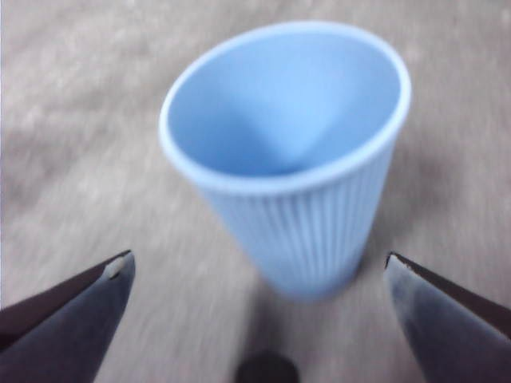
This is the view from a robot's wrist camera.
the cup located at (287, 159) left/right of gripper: right
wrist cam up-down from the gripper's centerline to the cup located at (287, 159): 0.02 m up
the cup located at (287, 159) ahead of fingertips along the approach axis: 0.06 m
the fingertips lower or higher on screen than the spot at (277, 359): higher
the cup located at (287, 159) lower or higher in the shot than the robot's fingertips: higher
